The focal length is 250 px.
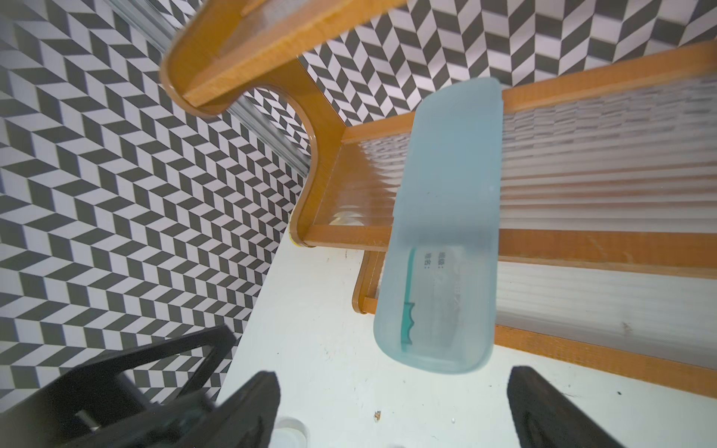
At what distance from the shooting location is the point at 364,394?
0.321m

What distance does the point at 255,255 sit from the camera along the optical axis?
592mm

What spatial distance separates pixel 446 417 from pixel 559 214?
0.233 m

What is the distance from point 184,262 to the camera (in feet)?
1.561

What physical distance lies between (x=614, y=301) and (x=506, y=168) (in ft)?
0.563

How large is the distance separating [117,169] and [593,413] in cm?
65.9

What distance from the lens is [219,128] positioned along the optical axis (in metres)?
0.510

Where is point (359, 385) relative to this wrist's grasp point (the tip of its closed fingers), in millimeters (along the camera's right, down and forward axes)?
(-16, 139, 234)

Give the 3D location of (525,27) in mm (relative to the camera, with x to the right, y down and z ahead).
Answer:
(164, -199, 262)

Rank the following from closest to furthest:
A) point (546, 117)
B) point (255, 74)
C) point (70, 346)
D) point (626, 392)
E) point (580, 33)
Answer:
point (255, 74), point (546, 117), point (626, 392), point (580, 33), point (70, 346)

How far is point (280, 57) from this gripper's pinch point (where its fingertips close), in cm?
13.9

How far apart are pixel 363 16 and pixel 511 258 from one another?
0.142m

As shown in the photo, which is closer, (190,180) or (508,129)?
(508,129)

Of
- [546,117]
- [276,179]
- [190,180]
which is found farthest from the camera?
[276,179]

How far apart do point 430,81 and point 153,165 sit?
18.44 inches

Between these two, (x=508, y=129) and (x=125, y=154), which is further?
(x=125, y=154)

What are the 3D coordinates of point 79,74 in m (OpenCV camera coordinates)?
(-0.403, -0.203, 0.351)

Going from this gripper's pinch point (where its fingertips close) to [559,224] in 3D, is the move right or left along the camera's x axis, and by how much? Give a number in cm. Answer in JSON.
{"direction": "right", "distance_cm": 11.1}

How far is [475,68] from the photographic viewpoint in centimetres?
31.3

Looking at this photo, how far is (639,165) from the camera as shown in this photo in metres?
0.147

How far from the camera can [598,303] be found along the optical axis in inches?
9.36

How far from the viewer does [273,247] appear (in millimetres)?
627

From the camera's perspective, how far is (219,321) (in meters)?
0.532

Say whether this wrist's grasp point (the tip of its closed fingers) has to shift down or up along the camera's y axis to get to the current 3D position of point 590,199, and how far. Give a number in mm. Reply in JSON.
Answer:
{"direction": "up", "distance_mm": 69}

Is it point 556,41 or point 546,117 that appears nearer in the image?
point 546,117

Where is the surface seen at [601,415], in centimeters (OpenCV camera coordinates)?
(20.4, 15.1, 21.9)

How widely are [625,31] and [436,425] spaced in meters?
0.418
